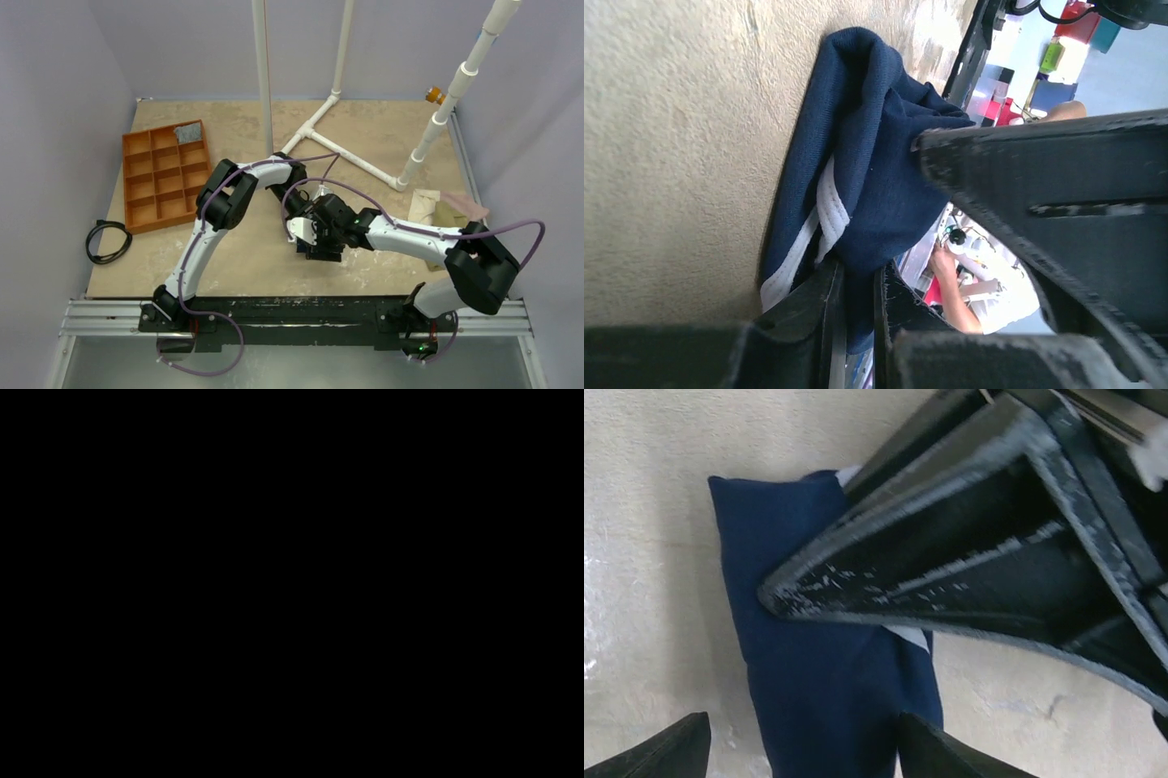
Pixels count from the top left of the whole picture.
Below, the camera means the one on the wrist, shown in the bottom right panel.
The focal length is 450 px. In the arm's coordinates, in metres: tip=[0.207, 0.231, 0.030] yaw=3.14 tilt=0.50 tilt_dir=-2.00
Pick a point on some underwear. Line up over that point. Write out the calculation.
Underwear: pixel (829, 676)
Where the gripper would land: (803, 721)
Error right in the picture ≈ 0.009 m
Error up in the picture ≈ 0.014 m
Picture right, in the arm's axes = (cos(yaw), sin(yaw)) = (cos(3.14), sin(3.14)) = (-1.000, 0.002)
Picture up, in the arm's axes = (-sin(yaw), cos(yaw)) = (-0.002, -1.000)
Move = error right × picture right + error up × picture up = 0.009 × (-1.000, 0.002) + 0.014 × (-0.002, -1.000) = (-0.009, -0.014) m
Target = tip + move = (0.207, 0.231) + (-0.009, -0.014) = (0.198, 0.217) m
Distance to move = √((-0.009)² + (-0.014)²) = 0.017 m
Lined up before moving (within 0.02 m)? 0.017 < 0.02, so yes
